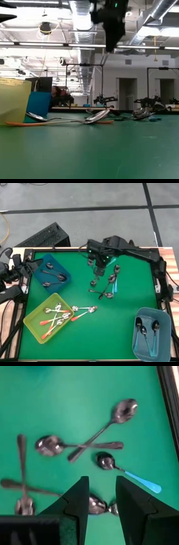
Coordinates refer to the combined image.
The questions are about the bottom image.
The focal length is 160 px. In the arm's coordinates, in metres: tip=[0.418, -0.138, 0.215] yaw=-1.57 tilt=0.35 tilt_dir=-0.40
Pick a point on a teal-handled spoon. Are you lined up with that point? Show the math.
Teal-handled spoon: pixel (126, 471)
Where the gripper would land: (74, 461)
Error right in the picture ≈ 0.108 m
Error up in the picture ≈ -0.021 m
Picture right, in the arm's axes = (cos(yaw), sin(yaw)) = (cos(-1.57), sin(-1.57)) = (0.001, -1.000)
Picture up, in the arm's axes = (-sin(yaw), cos(yaw)) = (1.000, 0.001)
Move = error right × picture right + error up × picture up = 0.108 × (0.001, -1.000) + (-0.021) × (1.000, 0.001) = (-0.021, -0.108) m
New position = tip + move = (0.418, -0.138) + (-0.021, -0.108) = (0.397, -0.246) m
Length of the move = √((-0.021)² + (-0.108)²) = 0.110 m
Lined up (within 0.02 m)? 0.110 ≥ 0.02, so no
